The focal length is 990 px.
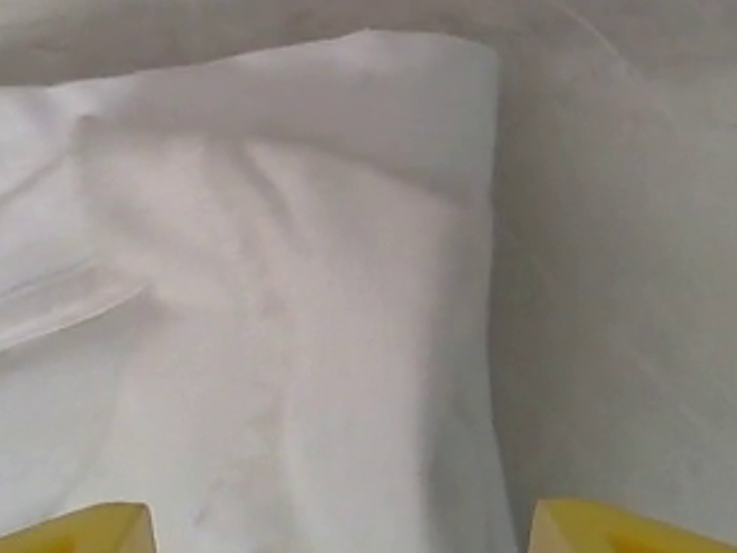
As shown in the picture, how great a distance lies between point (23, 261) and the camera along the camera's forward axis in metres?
0.181

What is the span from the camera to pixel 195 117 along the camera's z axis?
159 millimetres

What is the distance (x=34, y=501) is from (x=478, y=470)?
81 millimetres

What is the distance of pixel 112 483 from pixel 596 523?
10.4cm

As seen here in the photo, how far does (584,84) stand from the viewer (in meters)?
0.166

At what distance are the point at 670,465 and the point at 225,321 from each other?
0.252 feet

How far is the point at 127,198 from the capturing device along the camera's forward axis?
0.154 metres

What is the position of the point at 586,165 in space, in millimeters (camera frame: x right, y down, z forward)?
(37, -19, 168)

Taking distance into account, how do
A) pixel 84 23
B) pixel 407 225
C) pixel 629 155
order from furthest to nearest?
pixel 84 23, pixel 629 155, pixel 407 225

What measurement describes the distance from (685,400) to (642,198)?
1.32 inches

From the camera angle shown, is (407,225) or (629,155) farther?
(629,155)

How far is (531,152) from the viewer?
0.562 ft

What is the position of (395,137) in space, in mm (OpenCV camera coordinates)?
(4, -21, 150)

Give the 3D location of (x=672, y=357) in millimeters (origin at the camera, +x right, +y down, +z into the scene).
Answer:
(50, 13, 166)

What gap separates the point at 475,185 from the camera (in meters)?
0.149

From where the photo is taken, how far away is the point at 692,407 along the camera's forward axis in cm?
16.6

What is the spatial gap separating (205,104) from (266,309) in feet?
0.118

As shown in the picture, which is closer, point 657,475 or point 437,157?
point 437,157

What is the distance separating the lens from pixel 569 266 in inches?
6.75

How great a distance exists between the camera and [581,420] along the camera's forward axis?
17.4 cm

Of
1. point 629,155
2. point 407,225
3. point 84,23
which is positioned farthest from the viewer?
point 84,23

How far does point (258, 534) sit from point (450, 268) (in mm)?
52
